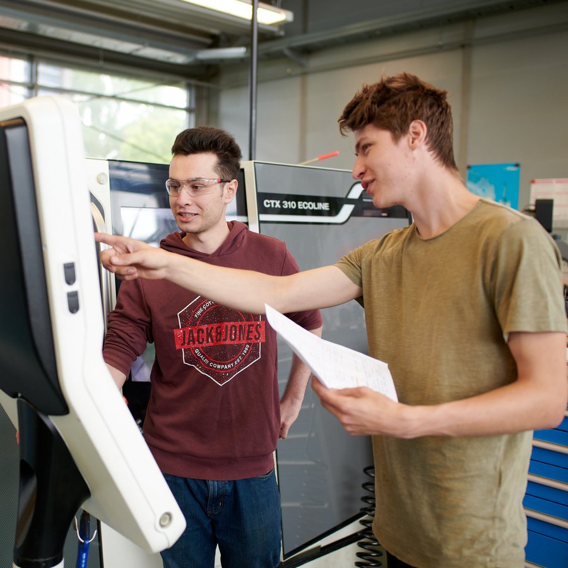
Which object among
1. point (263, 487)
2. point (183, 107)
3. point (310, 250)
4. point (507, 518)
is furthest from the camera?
point (183, 107)

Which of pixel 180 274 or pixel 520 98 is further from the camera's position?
pixel 520 98

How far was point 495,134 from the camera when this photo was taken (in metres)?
5.61

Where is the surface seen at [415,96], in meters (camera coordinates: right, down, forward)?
(0.25, -0.35, 1.07)

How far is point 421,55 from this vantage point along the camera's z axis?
623cm

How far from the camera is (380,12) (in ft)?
21.2

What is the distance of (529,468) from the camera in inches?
87.4

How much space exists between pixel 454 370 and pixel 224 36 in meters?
8.07

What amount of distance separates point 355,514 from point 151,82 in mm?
7516

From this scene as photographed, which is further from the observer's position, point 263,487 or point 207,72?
point 207,72

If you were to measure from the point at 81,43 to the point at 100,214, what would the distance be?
687cm

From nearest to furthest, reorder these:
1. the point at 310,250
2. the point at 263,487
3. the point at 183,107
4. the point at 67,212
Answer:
1. the point at 67,212
2. the point at 263,487
3. the point at 310,250
4. the point at 183,107

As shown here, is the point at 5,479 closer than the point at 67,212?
No

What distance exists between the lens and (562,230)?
16.4 feet

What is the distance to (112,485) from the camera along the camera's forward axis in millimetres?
732

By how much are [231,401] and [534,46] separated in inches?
204

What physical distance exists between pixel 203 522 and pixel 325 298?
2.24 feet

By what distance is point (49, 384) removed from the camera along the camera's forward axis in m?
0.68

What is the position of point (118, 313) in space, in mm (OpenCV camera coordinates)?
(-423, 77, 1465)

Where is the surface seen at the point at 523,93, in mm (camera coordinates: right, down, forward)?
(2244, -1783, 5359)

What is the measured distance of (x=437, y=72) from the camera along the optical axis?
6.11 meters

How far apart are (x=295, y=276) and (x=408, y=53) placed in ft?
19.0

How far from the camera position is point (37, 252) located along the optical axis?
625mm
